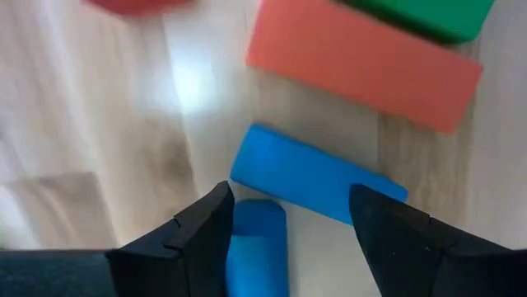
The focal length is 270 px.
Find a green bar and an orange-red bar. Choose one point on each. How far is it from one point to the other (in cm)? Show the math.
Green bar: at (420, 16), depth ≈ 9.6 cm
Orange-red bar: at (361, 61), depth ≈ 9.9 cm
Gap across the image ≈ 2.6 cm
Depth gap = 9.9 - 9.6 = 0.3 cm
Distance = sqrt(gap across the image^2 + depth gap^2) = sqrt(2.6^2 + 0.3^2) = 2.6 cm
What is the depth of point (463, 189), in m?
0.13
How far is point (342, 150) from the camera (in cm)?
12.3
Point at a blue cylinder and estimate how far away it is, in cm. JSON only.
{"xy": [256, 247], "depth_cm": 10.3}
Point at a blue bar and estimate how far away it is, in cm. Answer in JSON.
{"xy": [317, 178], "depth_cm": 11.0}
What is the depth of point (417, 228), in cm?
6.7
